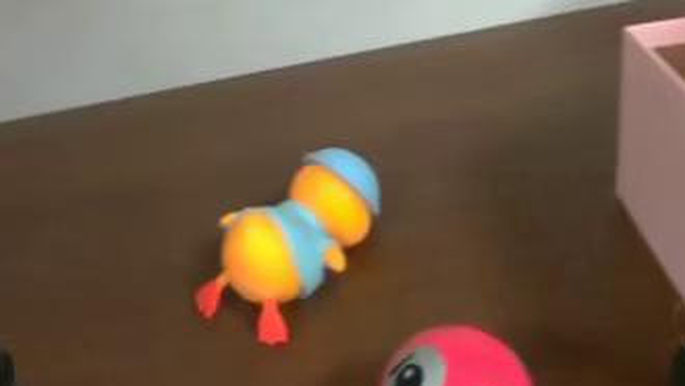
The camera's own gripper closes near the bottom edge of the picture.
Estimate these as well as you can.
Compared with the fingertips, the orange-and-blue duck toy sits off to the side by 32mm left.
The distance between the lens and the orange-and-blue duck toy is 336mm.
